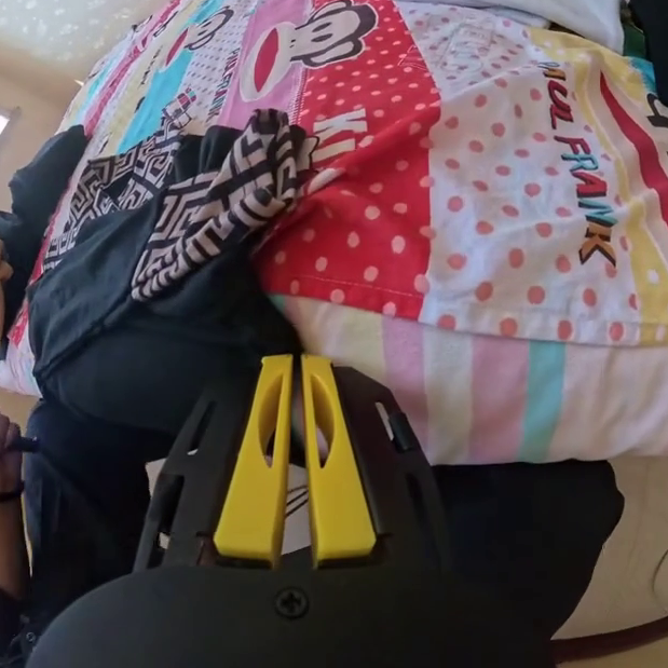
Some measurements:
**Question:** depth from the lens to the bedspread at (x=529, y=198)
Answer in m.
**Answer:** The camera is 0.132 m from the bedspread at (x=529, y=198).

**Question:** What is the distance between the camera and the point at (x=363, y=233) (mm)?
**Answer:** Roughly 153 mm from the viewpoint.

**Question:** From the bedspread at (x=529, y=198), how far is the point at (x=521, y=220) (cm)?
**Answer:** Estimated: 2.0 cm.

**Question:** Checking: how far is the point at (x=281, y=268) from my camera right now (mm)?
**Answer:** About 174 mm.

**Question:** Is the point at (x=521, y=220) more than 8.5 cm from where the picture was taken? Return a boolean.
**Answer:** true

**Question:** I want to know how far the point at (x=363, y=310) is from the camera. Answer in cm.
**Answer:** Approximately 15.3 cm.

